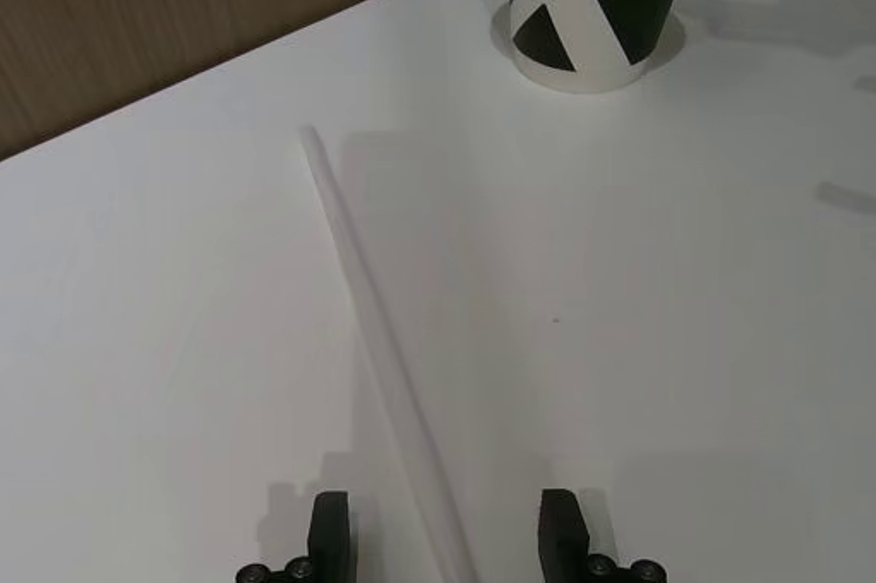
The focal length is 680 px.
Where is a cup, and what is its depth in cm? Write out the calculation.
Location: (587, 24)
Endpoints: (511, 29), (662, 29)
Size in pixels = 662 - 511 = 151 px
Real size ≈ 6.4 cm
Depth = focal length × real size / size in pixels = 680 × 6.4 / 151 = 28.8 cm
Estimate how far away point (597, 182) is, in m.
0.265
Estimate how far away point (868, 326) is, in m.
0.218
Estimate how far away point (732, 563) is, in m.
0.174
